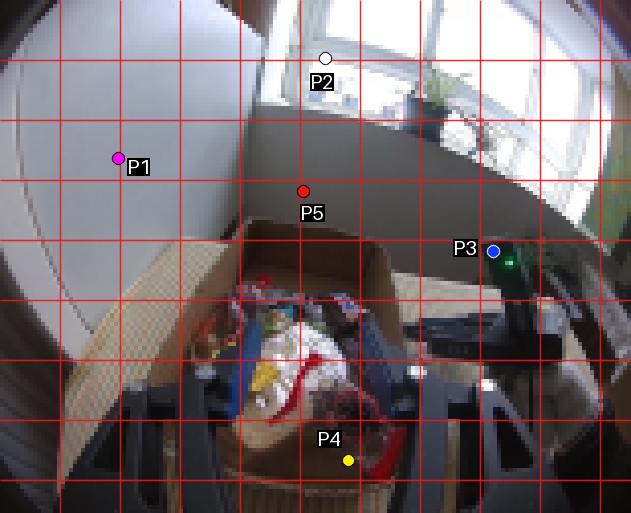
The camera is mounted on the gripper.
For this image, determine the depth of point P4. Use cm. 14.0
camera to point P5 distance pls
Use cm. 69.2
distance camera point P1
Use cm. 16.9
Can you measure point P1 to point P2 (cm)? 130.7
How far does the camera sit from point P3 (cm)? 14.5
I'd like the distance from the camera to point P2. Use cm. 96.9
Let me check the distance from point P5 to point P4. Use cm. 66.2
